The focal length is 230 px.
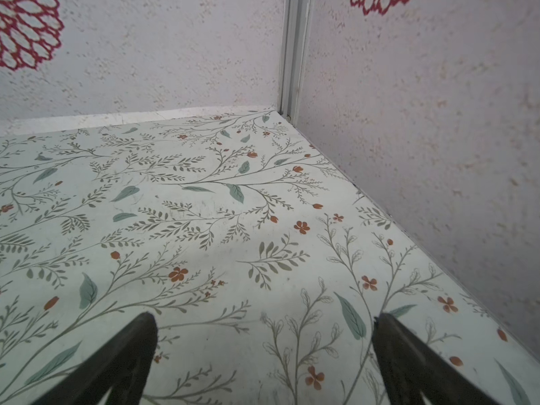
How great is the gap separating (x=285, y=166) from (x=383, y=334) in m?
0.258

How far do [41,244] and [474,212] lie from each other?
428mm

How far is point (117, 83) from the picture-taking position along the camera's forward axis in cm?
39.9

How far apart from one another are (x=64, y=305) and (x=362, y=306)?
0.761ft

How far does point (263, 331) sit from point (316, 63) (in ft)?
1.415

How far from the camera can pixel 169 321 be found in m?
0.169

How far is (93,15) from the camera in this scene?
33.9cm

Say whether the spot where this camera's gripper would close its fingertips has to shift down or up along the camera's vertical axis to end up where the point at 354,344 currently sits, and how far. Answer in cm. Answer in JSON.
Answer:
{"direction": "down", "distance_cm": 4.7}

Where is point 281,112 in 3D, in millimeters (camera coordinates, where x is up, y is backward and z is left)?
(198, -526, -27)

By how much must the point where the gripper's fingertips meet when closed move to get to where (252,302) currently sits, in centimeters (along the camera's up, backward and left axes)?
(-2.7, -8.8, 1.2)

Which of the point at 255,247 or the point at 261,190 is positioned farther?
the point at 261,190

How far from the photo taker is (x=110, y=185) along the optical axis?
275 mm

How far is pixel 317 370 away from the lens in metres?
0.154

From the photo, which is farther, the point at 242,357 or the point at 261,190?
the point at 261,190

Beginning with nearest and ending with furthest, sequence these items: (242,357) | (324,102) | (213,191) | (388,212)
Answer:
(242,357)
(213,191)
(388,212)
(324,102)

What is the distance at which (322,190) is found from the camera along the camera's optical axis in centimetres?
29.1

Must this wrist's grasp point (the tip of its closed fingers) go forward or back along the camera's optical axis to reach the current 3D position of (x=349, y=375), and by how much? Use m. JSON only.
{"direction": "forward", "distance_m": 0.057}

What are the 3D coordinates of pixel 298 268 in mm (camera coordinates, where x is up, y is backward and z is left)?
(-56, -208, -26)

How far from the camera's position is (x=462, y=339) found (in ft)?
0.566

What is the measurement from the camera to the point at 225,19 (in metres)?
0.403

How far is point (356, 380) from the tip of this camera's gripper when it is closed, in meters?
0.101

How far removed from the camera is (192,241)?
0.730ft

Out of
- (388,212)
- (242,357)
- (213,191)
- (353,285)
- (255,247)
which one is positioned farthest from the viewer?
(388,212)

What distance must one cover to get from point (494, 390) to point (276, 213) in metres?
0.201

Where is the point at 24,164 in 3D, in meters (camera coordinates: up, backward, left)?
(0.048, -0.296, 0.328)

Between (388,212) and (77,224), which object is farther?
(388,212)

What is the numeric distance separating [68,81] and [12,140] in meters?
0.120
